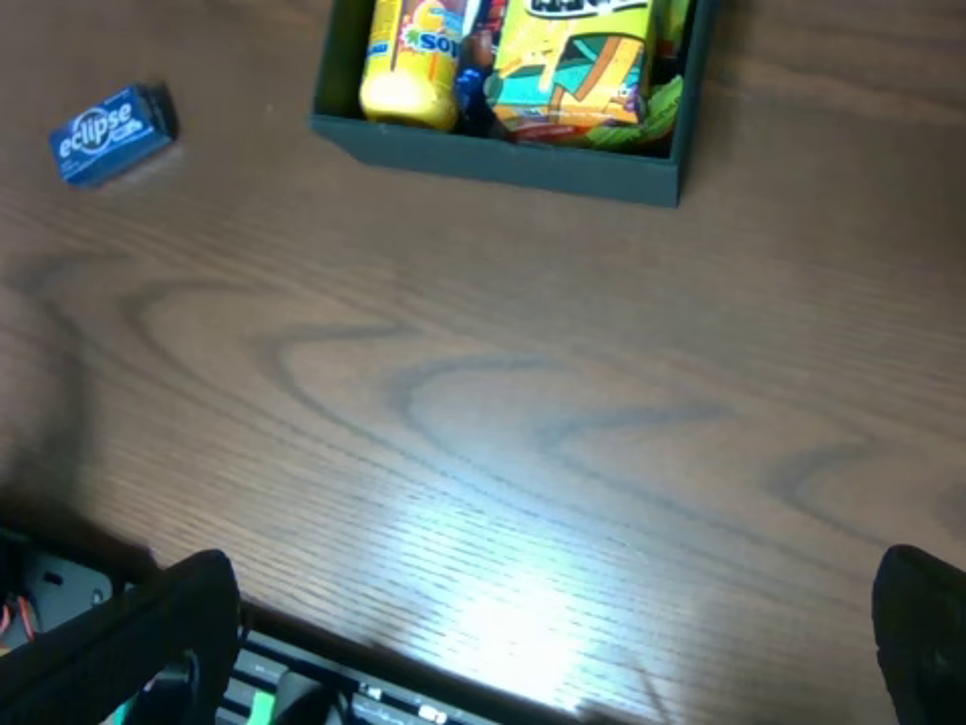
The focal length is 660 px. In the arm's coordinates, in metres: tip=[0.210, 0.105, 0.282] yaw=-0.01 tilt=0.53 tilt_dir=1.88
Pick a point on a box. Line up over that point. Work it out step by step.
Box: pixel (606, 174)
Where the gripper would land: (640, 453)
Offset right in the image ≈ -0.014 m
Offset up in the image ≈ 0.151 m
Image right, in the arm's axes = (cos(yaw), sin(yaw)) = (cos(-0.01), sin(-0.01)) = (1.000, -0.010)
Image up, in the arm's axes = (-sin(yaw), cos(yaw)) = (0.010, 1.000)
Move = offset right × image right + offset up × image up = -0.014 × (1.000, -0.010) + 0.151 × (0.010, 1.000) = (-0.012, 0.151) m
Goal = tip + move = (0.210, 0.105) + (-0.012, 0.151) = (0.198, 0.256) m
Length of the move = √((-0.012)² + 0.151²) = 0.151 m
Lined up to begin with (within 0.02 m)? 0.151 ≥ 0.02, so no
